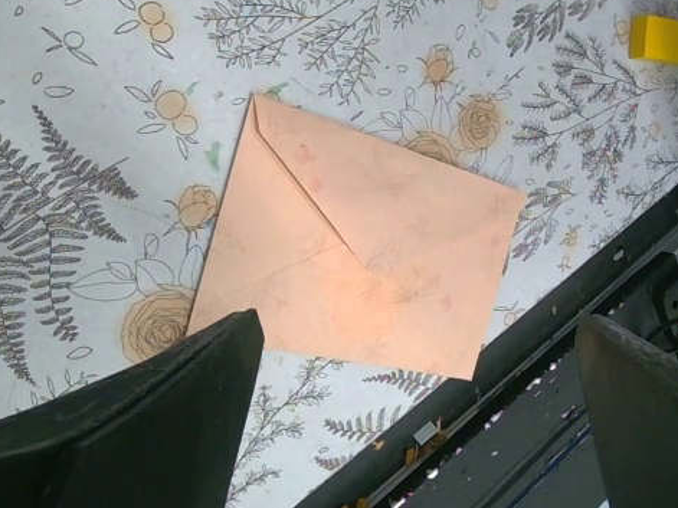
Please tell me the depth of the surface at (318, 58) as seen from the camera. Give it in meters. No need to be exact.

0.29 m.

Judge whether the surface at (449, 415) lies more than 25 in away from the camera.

No.

